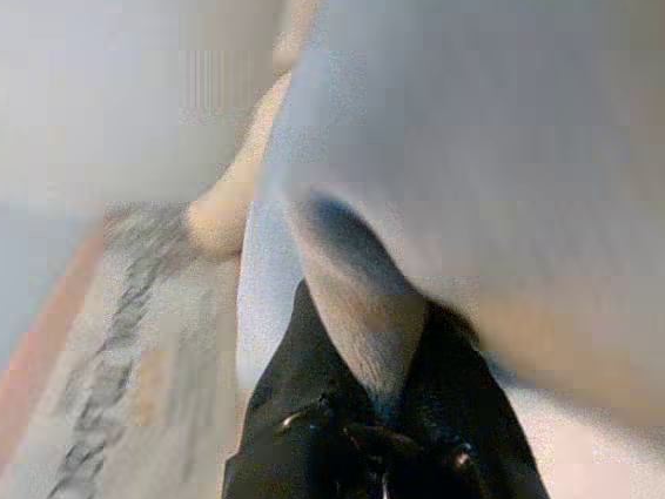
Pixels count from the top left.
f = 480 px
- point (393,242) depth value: 6 cm
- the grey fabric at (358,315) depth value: 6 cm
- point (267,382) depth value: 6 cm
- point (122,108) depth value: 84 cm
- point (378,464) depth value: 6 cm
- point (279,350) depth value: 6 cm
